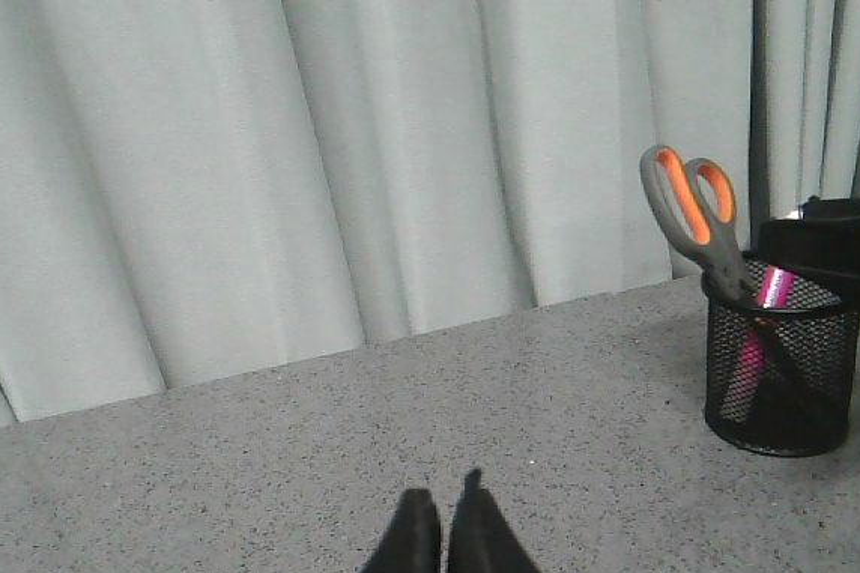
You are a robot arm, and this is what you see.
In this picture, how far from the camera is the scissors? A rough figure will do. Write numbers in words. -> forty-two centimetres
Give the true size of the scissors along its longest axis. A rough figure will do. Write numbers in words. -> eight centimetres
